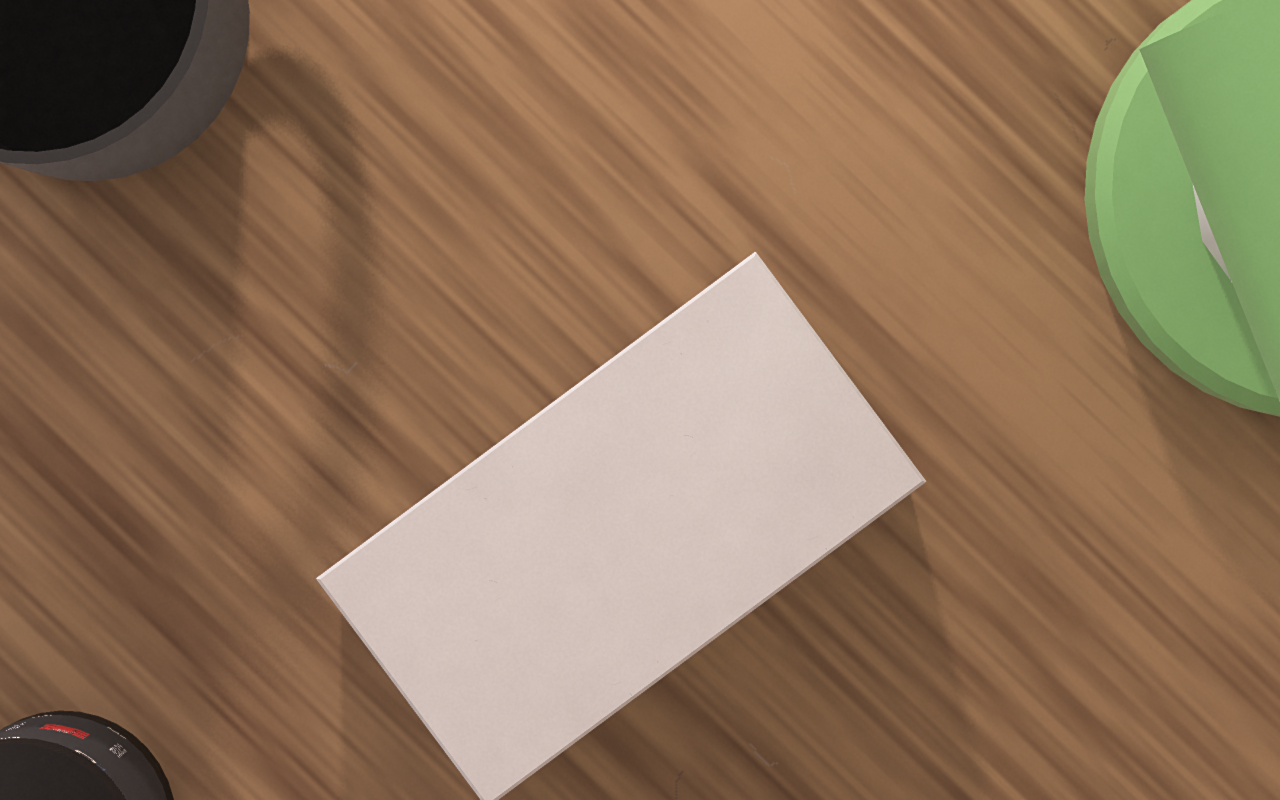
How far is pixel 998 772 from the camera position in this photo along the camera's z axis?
1207 millimetres

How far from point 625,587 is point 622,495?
0.074 ft

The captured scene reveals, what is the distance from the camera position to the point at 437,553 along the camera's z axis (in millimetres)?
1115

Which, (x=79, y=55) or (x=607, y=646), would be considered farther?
(x=79, y=55)

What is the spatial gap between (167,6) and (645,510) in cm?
20.1

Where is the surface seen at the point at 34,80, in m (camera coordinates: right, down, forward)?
(-0.160, -0.085, 1.200)

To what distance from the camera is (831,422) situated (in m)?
1.114

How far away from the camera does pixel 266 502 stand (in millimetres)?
1206

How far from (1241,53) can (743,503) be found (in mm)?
176

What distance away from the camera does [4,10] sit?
47.25 inches

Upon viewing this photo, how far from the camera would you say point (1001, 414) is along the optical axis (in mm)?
1206

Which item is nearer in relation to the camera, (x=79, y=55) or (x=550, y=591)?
(x=550, y=591)

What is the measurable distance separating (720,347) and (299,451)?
14.6 cm

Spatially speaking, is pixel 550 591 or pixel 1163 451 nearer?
pixel 550 591

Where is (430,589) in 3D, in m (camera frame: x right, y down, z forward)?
(-0.052, 0.047, 1.115)

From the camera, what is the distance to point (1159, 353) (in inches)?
46.67

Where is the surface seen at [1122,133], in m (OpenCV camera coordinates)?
(0.125, -0.069, 1.170)

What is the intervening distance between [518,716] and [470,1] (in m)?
0.205

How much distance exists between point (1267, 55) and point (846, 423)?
0.505 feet

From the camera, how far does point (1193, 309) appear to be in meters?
1.170

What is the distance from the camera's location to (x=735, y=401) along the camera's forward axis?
1.114 m
